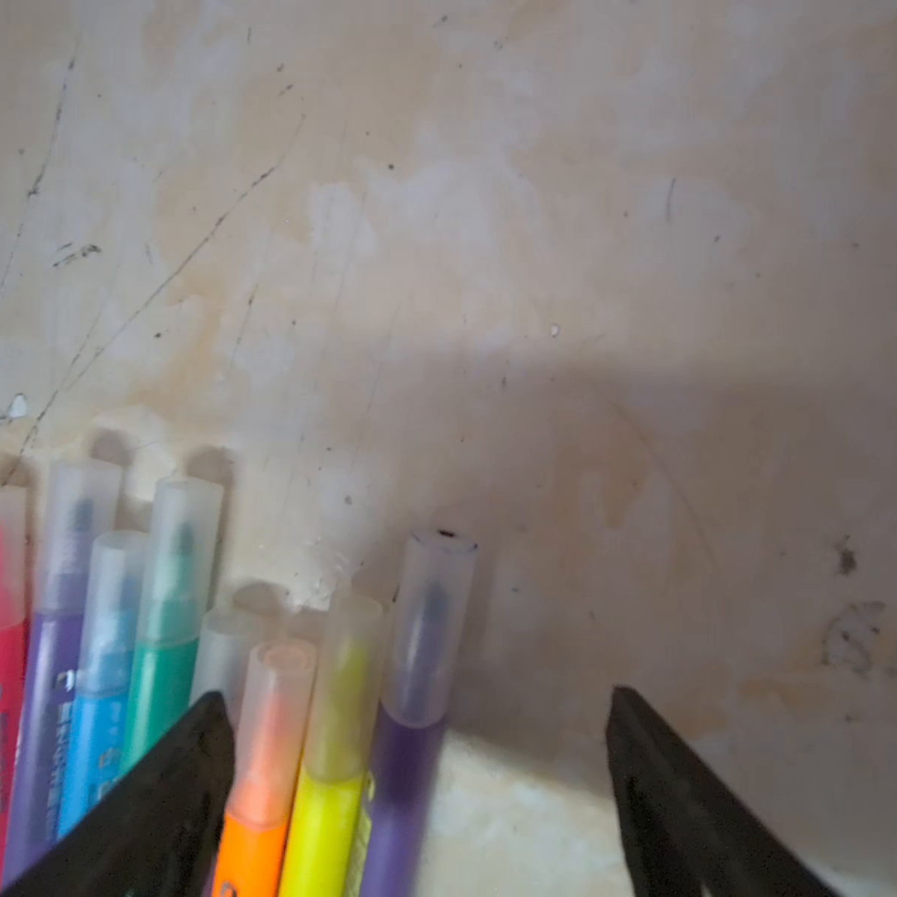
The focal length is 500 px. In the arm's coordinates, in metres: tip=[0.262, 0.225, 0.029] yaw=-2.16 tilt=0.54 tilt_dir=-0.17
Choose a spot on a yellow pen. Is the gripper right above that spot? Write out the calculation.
Yellow pen: at (356, 624)
Going straight down, the gripper lands at: (444, 676)
Offset right in the image ≈ -0.021 m
Offset up in the image ≈ 0.010 m
Image right, in the arm's axes = (cos(yaw), sin(yaw)) = (cos(-2.16), sin(-2.16)) = (-0.556, -0.831)
Image up, in the arm's axes = (-sin(yaw), cos(yaw)) = (0.831, -0.556)
Move = offset right · image right + offset up · image up = -0.021 · (-0.556, -0.831) + 0.010 · (0.831, -0.556) = (0.020, 0.012) m
Target = tip + move = (0.262, 0.225) + (0.020, 0.012) = (0.282, 0.237) m
Distance to move = √(0.020² + 0.012²) = 0.023 m
Lined up (within 0.02 m)? 0.023 ≥ 0.02, so no
